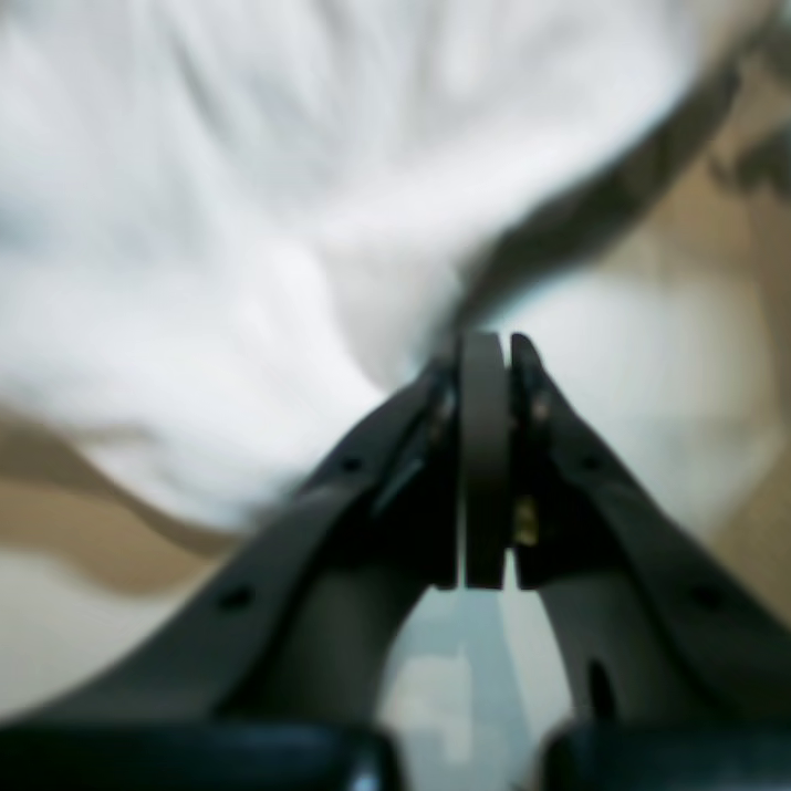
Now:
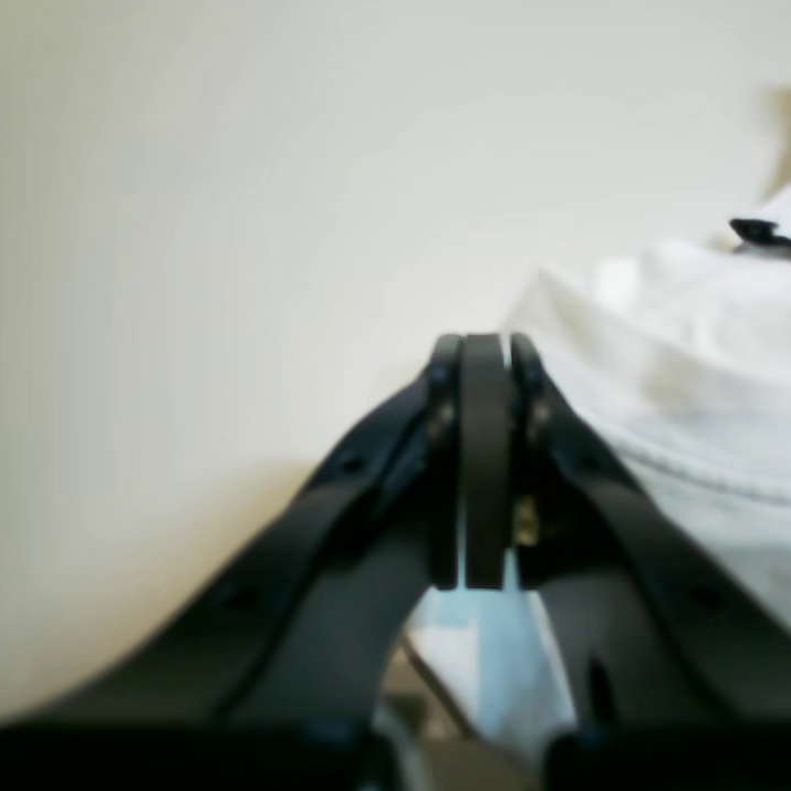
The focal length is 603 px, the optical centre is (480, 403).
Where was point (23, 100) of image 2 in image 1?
out of view
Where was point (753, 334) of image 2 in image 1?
out of view
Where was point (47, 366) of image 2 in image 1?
out of view
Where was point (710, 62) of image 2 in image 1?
out of view
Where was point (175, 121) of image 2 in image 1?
out of view
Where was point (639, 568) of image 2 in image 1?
on the gripper
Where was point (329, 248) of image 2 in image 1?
out of view
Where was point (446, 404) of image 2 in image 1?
on the gripper
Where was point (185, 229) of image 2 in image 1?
out of view
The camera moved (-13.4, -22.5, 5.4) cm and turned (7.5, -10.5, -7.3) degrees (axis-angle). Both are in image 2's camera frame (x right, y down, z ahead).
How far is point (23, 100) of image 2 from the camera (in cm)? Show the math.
In image 1: out of view, so can't triangulate
Estimated depth ≈ 17.6 cm
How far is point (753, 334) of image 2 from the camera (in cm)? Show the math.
In image 1: out of view, so can't triangulate
Estimated depth ≈ 15.7 cm
